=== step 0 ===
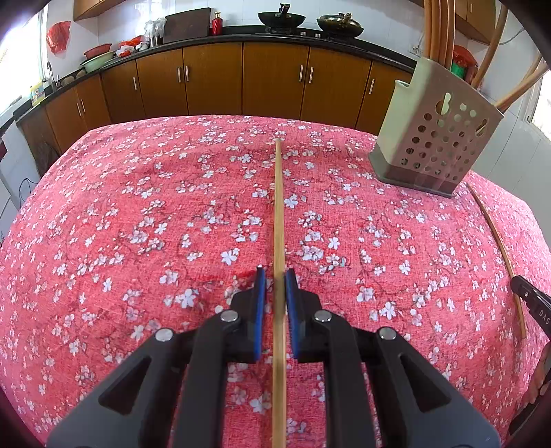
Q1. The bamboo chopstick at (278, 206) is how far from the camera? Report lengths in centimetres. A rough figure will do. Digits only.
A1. 16

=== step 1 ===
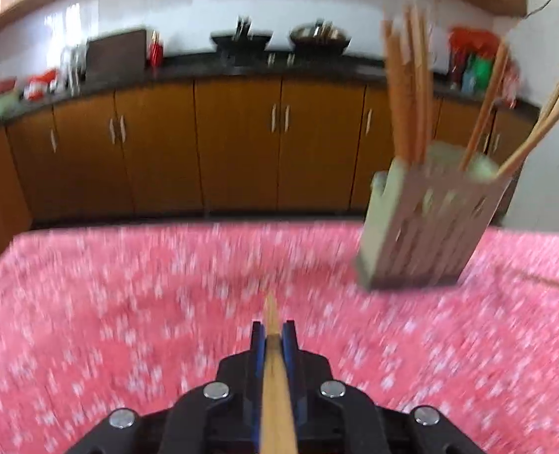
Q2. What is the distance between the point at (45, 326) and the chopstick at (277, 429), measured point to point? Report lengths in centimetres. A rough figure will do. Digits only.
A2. 30

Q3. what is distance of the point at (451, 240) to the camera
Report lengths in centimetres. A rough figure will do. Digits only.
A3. 28

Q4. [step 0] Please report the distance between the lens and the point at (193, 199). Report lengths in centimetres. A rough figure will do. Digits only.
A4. 17

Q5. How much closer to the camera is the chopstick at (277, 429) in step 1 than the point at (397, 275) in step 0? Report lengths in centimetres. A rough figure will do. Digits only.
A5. 7

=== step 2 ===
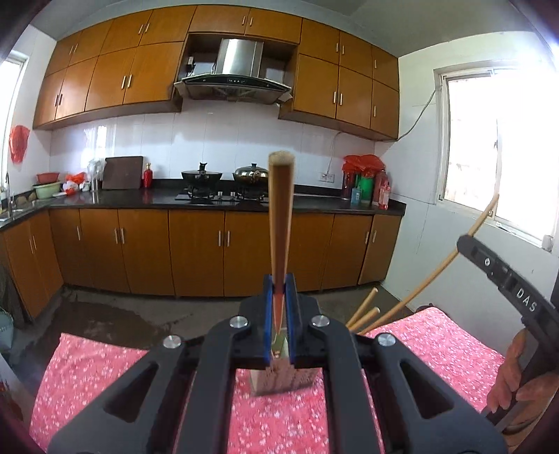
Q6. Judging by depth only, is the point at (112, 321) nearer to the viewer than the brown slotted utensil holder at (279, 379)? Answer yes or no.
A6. no

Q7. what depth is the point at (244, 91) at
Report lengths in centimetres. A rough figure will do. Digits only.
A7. 134

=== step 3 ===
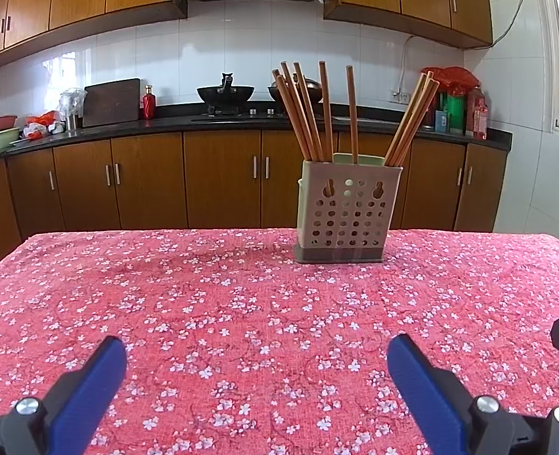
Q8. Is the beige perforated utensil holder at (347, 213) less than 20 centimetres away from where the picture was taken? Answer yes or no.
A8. no

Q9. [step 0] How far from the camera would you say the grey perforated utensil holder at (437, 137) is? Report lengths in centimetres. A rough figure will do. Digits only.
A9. 15

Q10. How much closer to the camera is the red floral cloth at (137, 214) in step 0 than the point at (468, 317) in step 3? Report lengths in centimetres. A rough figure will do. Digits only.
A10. 17

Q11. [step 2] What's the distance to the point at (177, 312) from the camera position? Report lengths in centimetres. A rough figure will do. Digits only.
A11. 134

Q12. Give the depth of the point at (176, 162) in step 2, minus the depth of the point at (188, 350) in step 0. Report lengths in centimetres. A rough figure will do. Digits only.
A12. 161

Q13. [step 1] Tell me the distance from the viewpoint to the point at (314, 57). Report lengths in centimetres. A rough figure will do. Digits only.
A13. 138

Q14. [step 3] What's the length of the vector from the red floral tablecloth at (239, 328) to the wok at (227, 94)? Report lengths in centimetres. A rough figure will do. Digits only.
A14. 149

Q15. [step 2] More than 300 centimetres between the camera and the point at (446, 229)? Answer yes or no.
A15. no

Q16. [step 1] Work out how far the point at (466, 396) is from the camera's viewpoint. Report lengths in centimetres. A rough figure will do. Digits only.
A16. 20

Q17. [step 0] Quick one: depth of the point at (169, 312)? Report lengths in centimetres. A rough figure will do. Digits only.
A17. 11

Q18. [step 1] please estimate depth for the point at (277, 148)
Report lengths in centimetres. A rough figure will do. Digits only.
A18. 139

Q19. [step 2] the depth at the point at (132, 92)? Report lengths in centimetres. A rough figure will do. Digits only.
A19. 107

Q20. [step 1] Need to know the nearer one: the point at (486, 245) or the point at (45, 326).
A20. point at (45, 326)

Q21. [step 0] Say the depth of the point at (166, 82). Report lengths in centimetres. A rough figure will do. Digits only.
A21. 103

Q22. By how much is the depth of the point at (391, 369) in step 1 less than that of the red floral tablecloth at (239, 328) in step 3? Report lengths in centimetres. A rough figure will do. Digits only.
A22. 7

